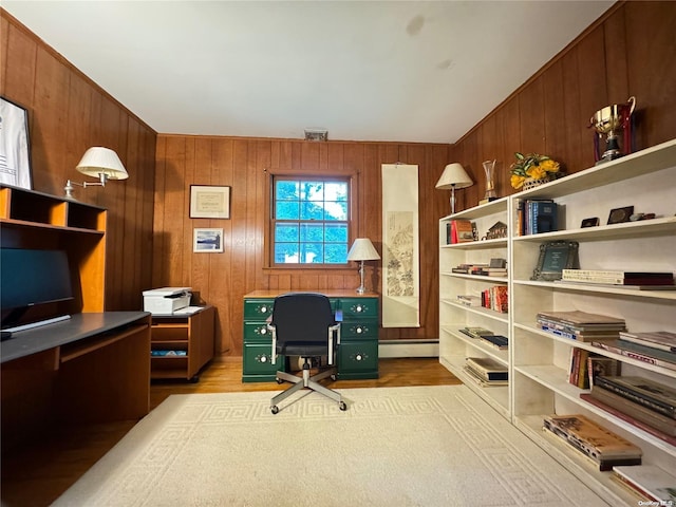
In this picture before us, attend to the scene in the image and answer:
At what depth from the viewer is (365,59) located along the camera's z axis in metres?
1.87

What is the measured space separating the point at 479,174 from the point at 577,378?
2043 mm

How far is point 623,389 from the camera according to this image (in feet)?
4.23

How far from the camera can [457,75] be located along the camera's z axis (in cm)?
204

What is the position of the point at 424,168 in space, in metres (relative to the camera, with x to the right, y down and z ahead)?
(1.06, -1.05, 3.25)

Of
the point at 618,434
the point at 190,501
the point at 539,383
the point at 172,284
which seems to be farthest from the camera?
the point at 172,284

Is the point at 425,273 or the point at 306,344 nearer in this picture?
the point at 306,344

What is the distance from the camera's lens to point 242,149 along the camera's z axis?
10.1 ft

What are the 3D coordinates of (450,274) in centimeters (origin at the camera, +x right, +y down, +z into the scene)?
(118, 22, 277)

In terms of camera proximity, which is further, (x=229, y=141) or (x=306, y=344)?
(x=229, y=141)

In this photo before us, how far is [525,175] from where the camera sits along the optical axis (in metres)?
1.90

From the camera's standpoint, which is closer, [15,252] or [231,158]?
[15,252]

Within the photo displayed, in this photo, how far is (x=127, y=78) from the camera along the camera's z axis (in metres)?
2.09

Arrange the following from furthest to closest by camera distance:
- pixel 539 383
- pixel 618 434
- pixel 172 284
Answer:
pixel 172 284 → pixel 539 383 → pixel 618 434

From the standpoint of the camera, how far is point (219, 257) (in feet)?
9.95

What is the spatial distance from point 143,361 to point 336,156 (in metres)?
2.71

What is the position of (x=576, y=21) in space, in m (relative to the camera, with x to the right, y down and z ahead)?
(1.43, -1.39, 1.58)

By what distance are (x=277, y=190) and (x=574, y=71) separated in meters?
2.77

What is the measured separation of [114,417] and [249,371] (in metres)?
0.97

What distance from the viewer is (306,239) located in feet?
10.6

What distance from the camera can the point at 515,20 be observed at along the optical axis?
1.56 m

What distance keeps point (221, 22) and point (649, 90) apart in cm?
237

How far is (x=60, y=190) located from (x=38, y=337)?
3.91 ft
